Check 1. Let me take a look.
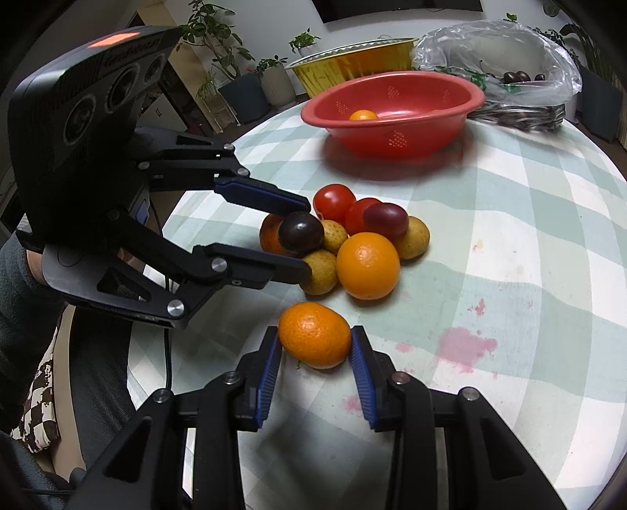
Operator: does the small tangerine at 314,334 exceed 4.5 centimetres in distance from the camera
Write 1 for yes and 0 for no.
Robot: 1
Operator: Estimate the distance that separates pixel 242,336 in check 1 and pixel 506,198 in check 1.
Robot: 22.2 centimetres
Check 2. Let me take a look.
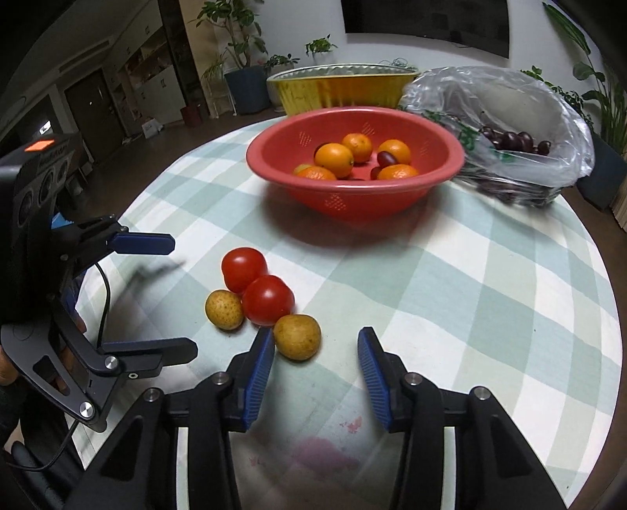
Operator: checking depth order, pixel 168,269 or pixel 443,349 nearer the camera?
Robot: Pixel 443,349
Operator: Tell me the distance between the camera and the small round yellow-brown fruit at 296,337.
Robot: 12.1 centimetres
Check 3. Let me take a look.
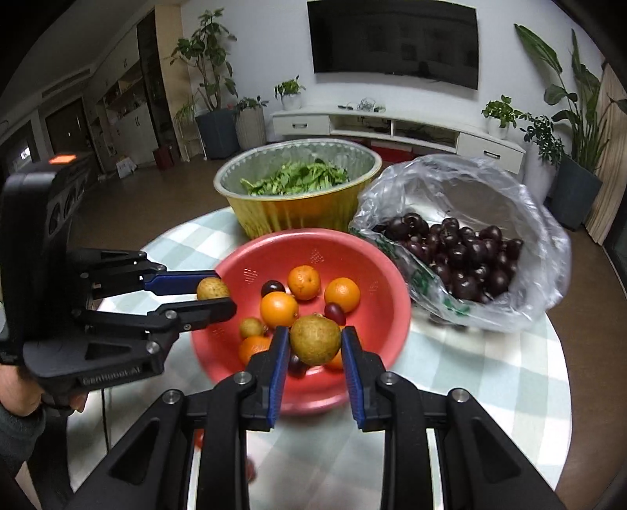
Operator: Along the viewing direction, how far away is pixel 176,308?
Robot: 12.9 centimetres
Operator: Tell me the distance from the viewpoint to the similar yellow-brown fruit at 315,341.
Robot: 11.2 centimetres
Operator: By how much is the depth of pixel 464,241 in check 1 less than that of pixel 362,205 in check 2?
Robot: 3.0 centimetres
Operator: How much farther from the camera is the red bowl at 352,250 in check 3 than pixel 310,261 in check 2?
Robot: 7.2 centimetres
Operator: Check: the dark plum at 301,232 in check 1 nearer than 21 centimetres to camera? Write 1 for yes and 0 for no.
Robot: 1
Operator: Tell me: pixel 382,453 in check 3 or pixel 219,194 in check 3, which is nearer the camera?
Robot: Pixel 382,453 in check 3
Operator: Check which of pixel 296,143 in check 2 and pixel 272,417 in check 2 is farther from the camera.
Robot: Pixel 296,143 in check 2
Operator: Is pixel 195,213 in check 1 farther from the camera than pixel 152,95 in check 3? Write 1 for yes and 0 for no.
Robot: 0
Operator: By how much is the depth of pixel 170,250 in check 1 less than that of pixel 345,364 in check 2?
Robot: 3.8 centimetres
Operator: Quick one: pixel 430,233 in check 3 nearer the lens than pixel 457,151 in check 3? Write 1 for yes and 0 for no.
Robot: 1
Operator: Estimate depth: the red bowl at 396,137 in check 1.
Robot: 16.5 centimetres
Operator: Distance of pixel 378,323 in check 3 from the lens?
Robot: 20.9 centimetres
